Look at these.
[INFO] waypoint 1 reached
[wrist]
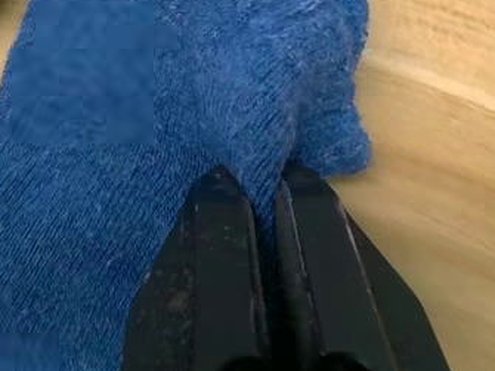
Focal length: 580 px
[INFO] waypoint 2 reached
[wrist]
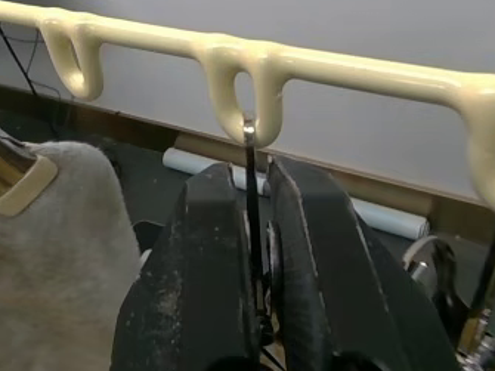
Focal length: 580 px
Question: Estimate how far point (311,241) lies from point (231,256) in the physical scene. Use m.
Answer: 0.010 meters.

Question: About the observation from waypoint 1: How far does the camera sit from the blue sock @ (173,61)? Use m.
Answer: 0.106 meters.

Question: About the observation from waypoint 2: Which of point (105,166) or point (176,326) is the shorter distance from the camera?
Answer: Point (176,326).

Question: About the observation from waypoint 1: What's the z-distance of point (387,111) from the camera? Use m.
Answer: 0.127 meters.

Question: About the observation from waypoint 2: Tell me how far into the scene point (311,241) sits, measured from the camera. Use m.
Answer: 0.074 meters.

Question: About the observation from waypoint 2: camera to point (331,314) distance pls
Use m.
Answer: 0.066 meters.

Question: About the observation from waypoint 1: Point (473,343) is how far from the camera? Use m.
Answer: 0.114 meters.

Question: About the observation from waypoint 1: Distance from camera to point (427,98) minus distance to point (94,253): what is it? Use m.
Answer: 0.034 meters.

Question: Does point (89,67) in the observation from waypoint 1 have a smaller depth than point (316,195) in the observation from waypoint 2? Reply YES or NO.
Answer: NO.

